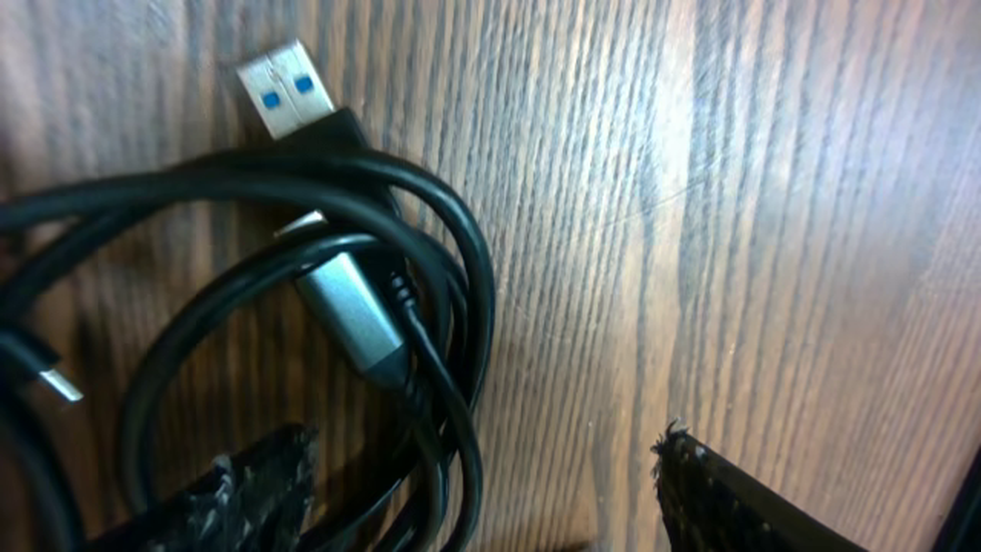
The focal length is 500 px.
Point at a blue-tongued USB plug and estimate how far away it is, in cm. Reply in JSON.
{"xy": [287, 92], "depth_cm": 8.4}
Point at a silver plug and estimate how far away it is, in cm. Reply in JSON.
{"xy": [356, 319], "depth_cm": 8.5}
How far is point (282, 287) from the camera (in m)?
0.097
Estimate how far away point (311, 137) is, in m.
0.085
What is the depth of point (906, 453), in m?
0.202
